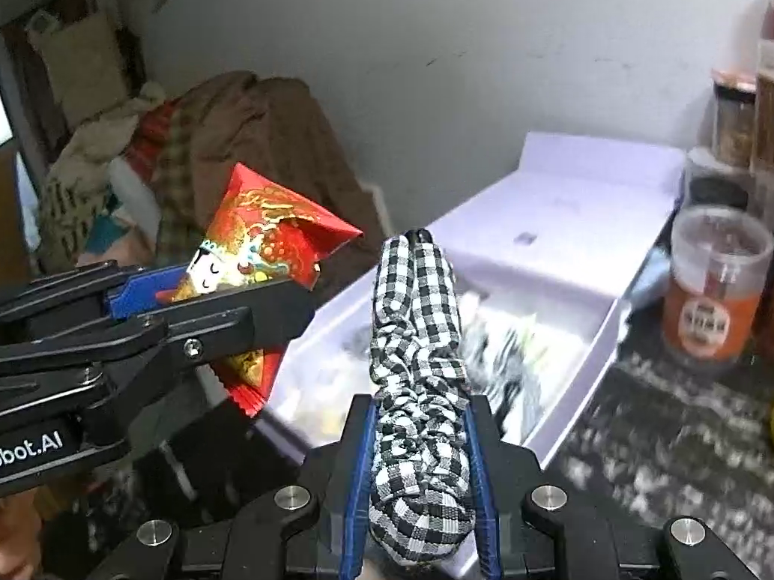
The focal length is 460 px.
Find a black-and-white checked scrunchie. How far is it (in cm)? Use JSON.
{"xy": [422, 516], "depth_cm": 9.5}
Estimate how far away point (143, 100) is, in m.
1.88
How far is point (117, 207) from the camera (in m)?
1.40
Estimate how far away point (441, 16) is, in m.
0.62
